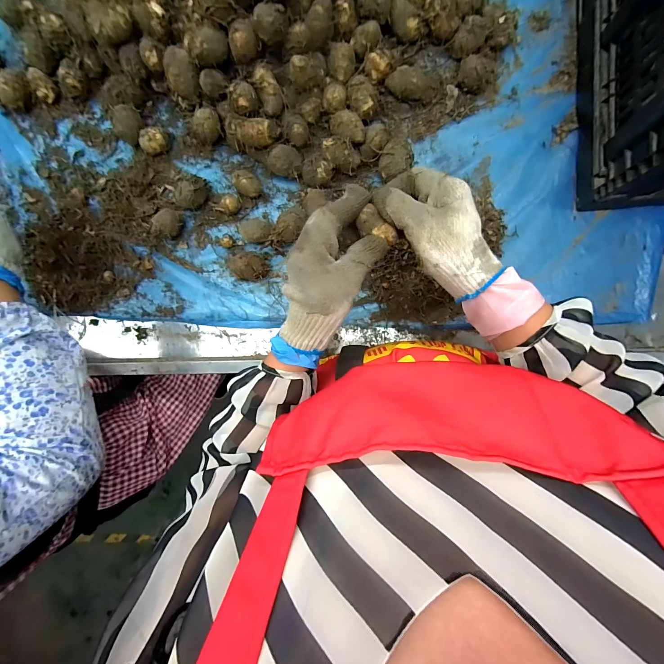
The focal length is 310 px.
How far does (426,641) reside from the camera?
133 millimetres

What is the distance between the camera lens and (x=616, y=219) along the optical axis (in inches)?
17.51

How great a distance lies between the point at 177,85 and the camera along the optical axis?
415 millimetres

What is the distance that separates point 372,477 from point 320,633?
76mm

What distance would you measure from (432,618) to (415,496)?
0.170ft

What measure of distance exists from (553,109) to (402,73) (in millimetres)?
226

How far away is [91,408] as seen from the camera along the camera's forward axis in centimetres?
34.8

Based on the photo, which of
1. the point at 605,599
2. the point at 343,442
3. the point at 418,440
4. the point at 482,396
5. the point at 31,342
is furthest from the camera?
the point at 31,342

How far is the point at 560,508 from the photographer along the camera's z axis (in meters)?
0.156

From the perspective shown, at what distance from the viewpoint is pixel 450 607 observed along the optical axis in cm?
14.0

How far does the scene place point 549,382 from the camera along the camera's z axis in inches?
9.27

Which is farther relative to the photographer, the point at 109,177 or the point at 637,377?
the point at 109,177

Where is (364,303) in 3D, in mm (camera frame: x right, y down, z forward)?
(50, -44, 475)

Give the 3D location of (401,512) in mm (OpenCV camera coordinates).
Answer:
(39, 100, 171)

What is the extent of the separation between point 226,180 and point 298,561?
1.627ft

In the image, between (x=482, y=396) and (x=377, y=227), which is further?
(x=377, y=227)

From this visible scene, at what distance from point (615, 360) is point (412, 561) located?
0.249 metres

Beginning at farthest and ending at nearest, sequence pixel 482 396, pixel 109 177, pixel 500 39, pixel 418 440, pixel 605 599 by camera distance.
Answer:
pixel 109 177
pixel 500 39
pixel 482 396
pixel 418 440
pixel 605 599

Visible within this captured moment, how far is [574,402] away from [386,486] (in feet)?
0.465

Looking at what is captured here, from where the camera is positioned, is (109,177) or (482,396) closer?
(482,396)

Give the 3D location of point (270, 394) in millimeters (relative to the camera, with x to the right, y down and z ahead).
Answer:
(-60, 61, 301)

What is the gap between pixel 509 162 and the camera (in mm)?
453

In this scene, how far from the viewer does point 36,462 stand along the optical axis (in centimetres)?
28.4
